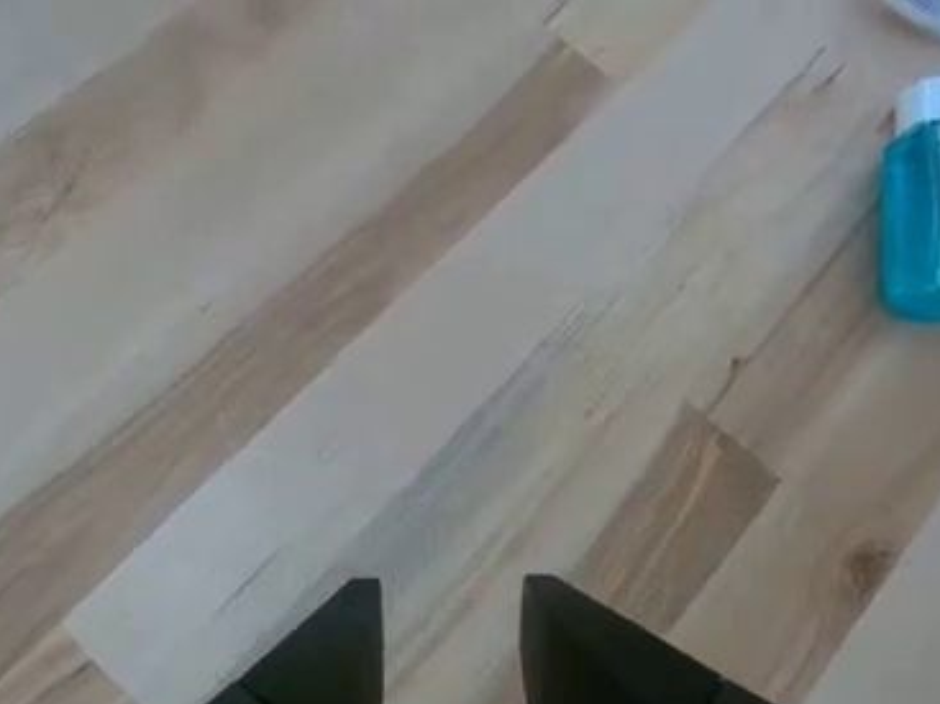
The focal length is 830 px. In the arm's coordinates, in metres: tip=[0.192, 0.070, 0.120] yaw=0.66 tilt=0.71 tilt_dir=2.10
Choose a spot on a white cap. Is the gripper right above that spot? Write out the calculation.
White cap: at (933, 98)
Spot straight below the gripper: (372, 693)
Offset right in the picture: about 0.199 m
Offset up in the picture: about 0.205 m
Picture right, in the arm's axes = (cos(yaw), sin(yaw)) = (cos(0.66), sin(0.66)) = (0.790, 0.613)
Picture up, in the arm's axes = (-sin(yaw), cos(yaw)) = (-0.613, 0.790)
Move = offset right * picture right + offset up * picture up = 0.199 * (0.790, 0.613) + 0.205 * (-0.613, 0.790) = (0.032, 0.284) m
New position = tip + move = (0.192, 0.070) + (0.032, 0.284) = (0.224, 0.354) m
Length of the move = sqrt(0.032^2 + 0.284^2) = 0.286 m
Lined up (within 0.02 m)? 0.286 >= 0.02, so no
